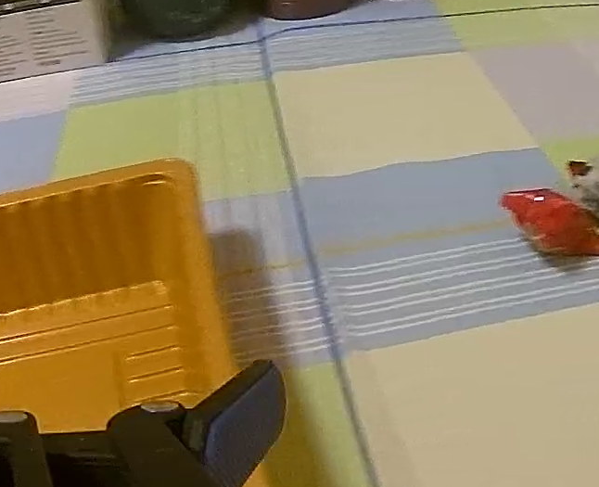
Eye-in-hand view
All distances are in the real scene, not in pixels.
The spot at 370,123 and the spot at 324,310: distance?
Approximately 18.0 centimetres.
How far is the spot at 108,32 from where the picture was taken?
About 60.7 centimetres from the camera.
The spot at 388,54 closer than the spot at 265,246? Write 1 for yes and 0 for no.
0
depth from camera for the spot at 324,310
37.8 centimetres or so.
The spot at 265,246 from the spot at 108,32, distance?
Just about 31.3 centimetres.
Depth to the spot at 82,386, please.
35.3 centimetres from the camera.
